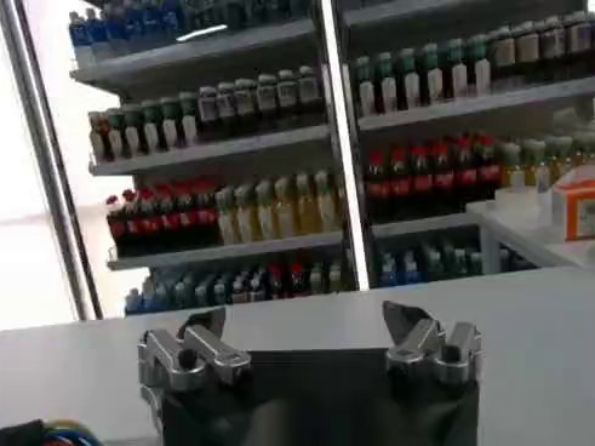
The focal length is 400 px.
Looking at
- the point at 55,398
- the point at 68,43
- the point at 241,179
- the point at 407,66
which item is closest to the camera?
the point at 55,398

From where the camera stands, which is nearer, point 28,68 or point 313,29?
point 313,29

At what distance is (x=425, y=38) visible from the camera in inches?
58.32

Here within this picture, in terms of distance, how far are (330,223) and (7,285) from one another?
2.097 metres

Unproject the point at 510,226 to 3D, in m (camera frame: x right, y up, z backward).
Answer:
(0.461, -0.007, -0.864)

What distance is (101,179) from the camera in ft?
6.927

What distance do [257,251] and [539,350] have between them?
3.498 feet

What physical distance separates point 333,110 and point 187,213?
63.0 centimetres

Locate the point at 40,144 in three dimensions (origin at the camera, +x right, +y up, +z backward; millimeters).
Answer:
(-1357, 412, -2106)

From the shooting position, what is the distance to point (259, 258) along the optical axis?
5.321 feet

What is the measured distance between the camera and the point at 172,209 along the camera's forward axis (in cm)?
145.0

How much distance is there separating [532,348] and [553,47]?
1.188m

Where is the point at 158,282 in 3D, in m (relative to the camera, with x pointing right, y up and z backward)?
(-0.585, -0.252, -1.675)

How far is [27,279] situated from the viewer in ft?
7.571

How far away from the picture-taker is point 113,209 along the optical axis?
1.490 m

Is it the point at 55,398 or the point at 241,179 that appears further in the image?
the point at 241,179

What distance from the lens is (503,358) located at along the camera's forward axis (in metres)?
0.400

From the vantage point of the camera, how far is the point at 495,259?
3.708 ft

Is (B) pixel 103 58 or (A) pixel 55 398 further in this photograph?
(B) pixel 103 58

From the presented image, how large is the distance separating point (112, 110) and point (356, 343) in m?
1.347

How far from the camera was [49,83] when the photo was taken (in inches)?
80.95

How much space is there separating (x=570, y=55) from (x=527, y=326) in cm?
115.9

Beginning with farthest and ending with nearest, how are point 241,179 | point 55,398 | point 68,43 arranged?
point 68,43
point 241,179
point 55,398
